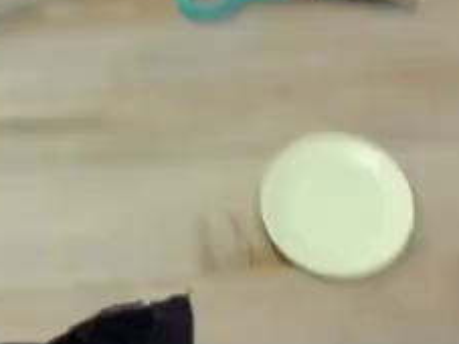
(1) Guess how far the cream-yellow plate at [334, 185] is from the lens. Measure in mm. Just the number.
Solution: 556
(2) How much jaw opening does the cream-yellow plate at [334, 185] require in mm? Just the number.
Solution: 114
